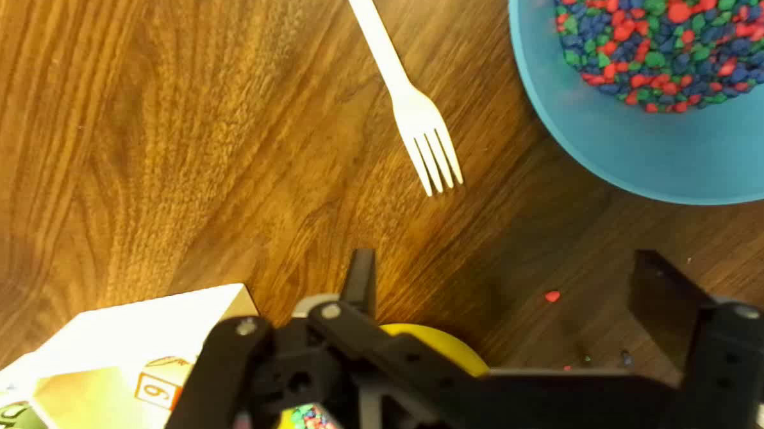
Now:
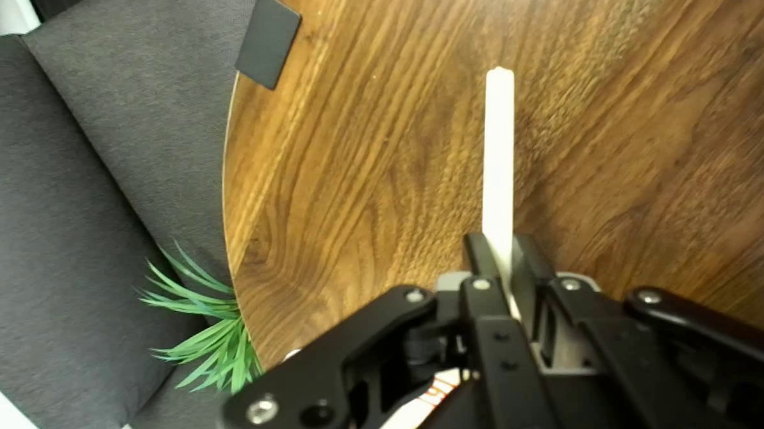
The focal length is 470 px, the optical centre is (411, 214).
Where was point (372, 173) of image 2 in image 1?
[72, 162]
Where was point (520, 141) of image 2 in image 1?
[212, 134]
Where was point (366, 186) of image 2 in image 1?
[69, 175]
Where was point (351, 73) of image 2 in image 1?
[30, 54]
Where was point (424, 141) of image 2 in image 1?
[119, 130]
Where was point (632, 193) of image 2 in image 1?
[324, 188]
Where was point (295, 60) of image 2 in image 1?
out of view
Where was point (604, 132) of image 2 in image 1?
[287, 129]
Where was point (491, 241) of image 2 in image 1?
moved
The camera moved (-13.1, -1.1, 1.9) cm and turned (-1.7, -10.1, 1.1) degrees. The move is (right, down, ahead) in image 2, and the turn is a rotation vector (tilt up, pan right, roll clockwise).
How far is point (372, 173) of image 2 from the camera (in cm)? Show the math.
Same point in image 1: (72, 162)
Lens distortion: small
Without the rotation = (72, 162) rotated by (1.7, 10.1, -1.1) degrees = (183, 159)
Shift in x = 183 - 372 = -189 px
Pixels from centre = 183 - 411 = -228 px
Depth = (focal length * move right - pixels from centre * move ahead) / shift = (470 * (-13.1) - (-228) * 1.9) / (-189) = (-6157 - (-433.2)) / (-189) = -5723.8 / (-189) = 30.3 cm
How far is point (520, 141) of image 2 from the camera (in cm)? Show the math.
Same point in image 1: (212, 134)
Lens distortion: small
Without the rotation = (212, 134) rotated by (1.7, 10.1, -1.1) degrees = (302, 127)
Shift in x = 302 - 520 = -218 px
Pixels from centre = 302 - 411 = -109 px
Depth = (focal length * move right - pixels from centre * move ahead) / shift = (470 * (-13.1) - (-109) * 1.9) / (-218) = (-6157 - (-207.1)) / (-218) = -5949.9 / (-218) = 27.3 cm
